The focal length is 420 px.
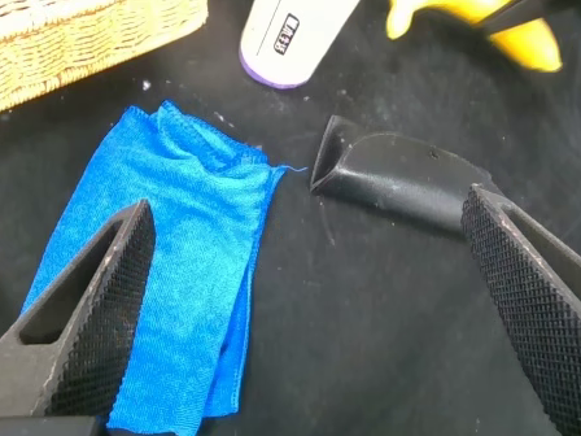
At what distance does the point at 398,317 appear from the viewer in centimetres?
31.2

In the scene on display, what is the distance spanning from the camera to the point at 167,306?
0.756ft

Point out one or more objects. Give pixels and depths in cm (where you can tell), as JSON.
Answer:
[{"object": "black case", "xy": [413, 184], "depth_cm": 31.1}, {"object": "cloth", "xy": [160, 249]}]

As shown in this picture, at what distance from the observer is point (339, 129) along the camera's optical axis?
13.09 inches

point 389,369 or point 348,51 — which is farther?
point 348,51

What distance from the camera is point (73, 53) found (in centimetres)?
25.2

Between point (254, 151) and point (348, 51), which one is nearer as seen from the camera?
point (254, 151)

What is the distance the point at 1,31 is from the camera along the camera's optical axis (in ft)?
0.66

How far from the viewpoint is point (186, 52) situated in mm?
313

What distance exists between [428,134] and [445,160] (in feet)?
0.17

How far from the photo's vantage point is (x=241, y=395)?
256 millimetres

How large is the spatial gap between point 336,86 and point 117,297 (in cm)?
30.3

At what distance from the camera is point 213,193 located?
0.835 feet

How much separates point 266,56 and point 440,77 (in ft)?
0.64

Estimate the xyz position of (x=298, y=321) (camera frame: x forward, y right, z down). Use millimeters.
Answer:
(283, 6, 70)

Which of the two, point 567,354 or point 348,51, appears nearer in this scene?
point 567,354

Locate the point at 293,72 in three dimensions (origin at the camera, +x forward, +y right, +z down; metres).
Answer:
(0.314, 0.002, -0.109)

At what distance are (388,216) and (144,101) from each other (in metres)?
0.20
